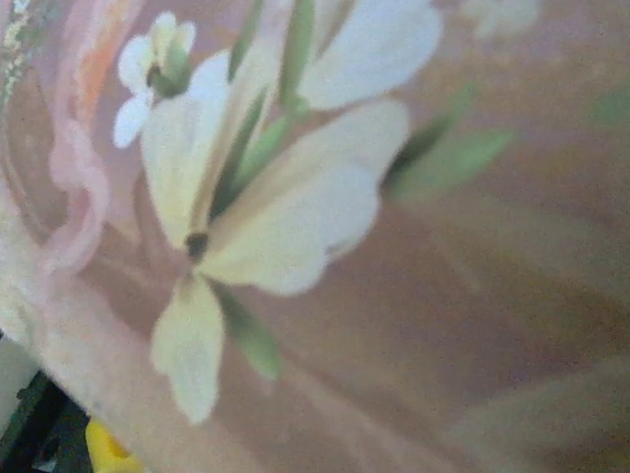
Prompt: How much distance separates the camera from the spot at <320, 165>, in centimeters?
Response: 7.7 cm

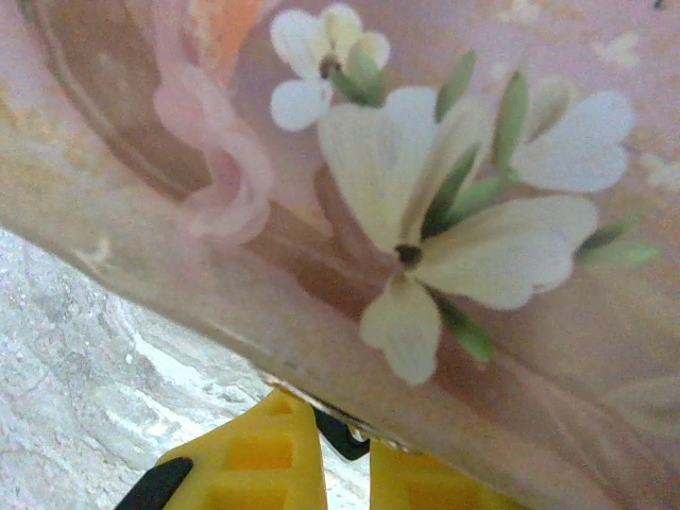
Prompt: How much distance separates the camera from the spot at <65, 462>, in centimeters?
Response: 13.4 cm

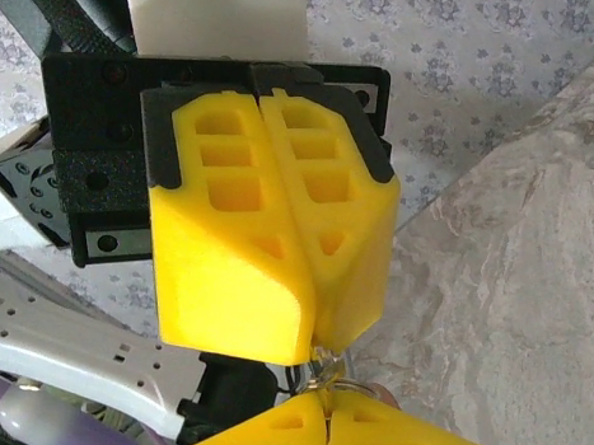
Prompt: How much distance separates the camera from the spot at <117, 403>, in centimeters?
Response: 39.7 cm

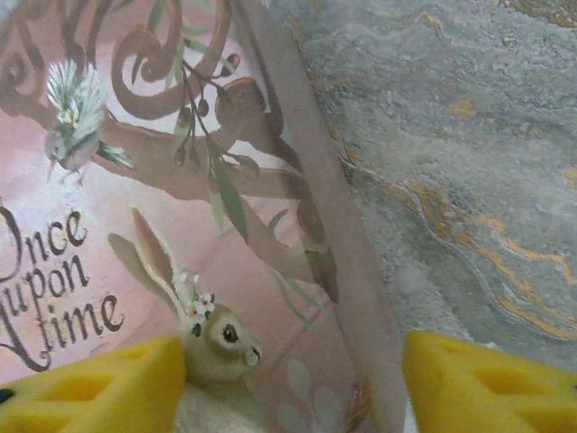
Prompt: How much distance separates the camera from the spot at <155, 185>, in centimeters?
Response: 9.5 cm

